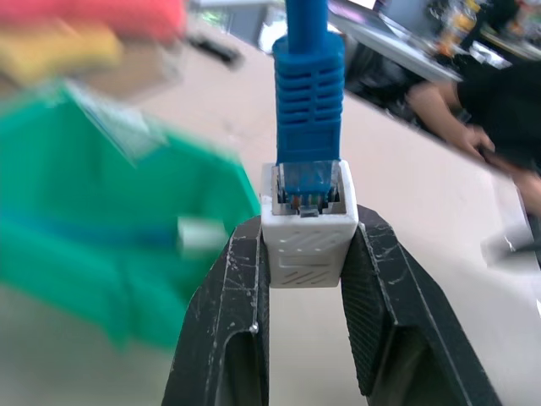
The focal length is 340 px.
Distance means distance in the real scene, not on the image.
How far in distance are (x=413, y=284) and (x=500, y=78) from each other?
104.7cm

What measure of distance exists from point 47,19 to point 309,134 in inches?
11.11

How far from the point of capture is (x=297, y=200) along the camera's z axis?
77 millimetres

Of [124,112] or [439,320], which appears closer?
[439,320]

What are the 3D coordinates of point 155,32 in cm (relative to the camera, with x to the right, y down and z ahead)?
(-12.4, -18.4, 35.5)

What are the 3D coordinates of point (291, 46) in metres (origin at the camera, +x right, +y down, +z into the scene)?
(0.004, -0.033, 0.070)

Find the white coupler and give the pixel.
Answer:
(305,242)

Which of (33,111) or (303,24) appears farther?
(33,111)

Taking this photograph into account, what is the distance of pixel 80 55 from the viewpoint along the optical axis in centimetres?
28.4

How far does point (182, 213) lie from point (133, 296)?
0.336 ft

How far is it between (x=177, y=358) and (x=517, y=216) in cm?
57.8

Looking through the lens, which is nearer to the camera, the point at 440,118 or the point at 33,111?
the point at 33,111

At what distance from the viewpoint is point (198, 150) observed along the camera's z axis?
0.716ft

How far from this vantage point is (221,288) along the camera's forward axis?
0.064 m

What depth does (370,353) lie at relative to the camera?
0.064 metres

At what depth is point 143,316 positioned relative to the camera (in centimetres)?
15.5

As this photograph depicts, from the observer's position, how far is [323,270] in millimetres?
86

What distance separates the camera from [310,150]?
0.248 feet
